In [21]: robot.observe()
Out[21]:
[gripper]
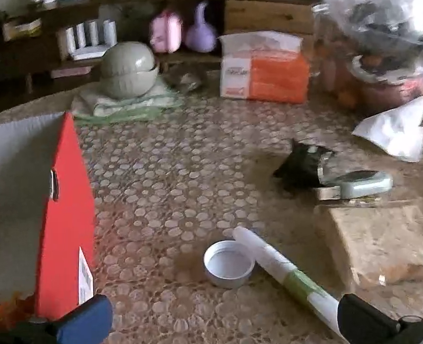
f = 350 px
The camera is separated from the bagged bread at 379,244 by 27.4 cm.
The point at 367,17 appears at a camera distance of 42.0 cm.
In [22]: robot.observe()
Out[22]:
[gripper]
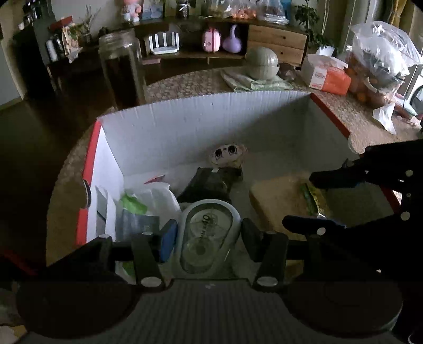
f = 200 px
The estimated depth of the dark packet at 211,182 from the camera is 20.6 cm.
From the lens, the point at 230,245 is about 13.8 cm away.
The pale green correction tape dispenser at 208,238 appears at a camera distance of 14.4 cm.
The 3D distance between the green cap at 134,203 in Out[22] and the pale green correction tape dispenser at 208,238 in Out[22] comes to 7.3 cm.
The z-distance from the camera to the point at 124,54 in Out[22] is 23.0 cm.
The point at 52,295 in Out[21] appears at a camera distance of 15.6 cm.
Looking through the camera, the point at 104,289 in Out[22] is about 5.1 cm away.
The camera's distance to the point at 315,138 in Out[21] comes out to 45.4 cm.
